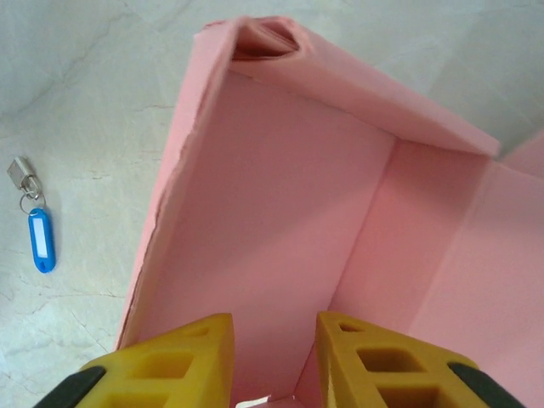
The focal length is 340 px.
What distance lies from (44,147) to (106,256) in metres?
0.09

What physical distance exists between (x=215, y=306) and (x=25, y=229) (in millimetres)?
215

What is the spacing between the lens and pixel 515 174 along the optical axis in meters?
0.13

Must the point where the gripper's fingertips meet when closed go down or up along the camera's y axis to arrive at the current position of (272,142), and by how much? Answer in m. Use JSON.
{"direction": "up", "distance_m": 0.056}

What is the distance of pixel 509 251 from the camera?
0.420 ft

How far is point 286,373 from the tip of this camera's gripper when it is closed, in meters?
0.09

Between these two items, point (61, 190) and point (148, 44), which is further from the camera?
point (61, 190)

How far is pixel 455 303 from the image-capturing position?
0.14 m

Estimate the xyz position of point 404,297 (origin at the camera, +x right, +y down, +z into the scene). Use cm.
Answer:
(5.9, 4.0, 14.5)

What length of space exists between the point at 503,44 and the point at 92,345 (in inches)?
11.58

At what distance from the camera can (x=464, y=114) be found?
140 mm

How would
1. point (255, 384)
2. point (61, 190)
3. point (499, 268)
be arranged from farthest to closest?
point (61, 190) → point (255, 384) → point (499, 268)

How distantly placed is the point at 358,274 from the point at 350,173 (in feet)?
0.16

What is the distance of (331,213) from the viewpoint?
0.14 metres

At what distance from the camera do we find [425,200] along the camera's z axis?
141 mm

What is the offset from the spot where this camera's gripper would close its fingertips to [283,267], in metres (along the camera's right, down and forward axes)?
(0.005, -0.010, 0.044)

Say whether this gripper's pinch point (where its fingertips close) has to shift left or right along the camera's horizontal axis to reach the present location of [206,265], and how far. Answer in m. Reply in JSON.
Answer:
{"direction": "left", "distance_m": 0.023}

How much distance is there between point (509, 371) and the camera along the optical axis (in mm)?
132

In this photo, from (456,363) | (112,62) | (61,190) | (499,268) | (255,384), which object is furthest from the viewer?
(61,190)

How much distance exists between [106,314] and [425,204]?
0.697 feet

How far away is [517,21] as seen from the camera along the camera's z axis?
0.13 m

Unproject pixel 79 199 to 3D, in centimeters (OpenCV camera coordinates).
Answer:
(-13.1, -0.4, 23.1)

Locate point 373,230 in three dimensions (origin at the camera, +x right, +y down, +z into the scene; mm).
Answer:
(49, 12, 154)

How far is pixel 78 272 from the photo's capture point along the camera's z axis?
23.7 cm

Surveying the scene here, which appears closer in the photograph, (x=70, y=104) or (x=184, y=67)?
(x=184, y=67)

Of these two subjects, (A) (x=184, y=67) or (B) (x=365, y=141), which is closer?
(B) (x=365, y=141)
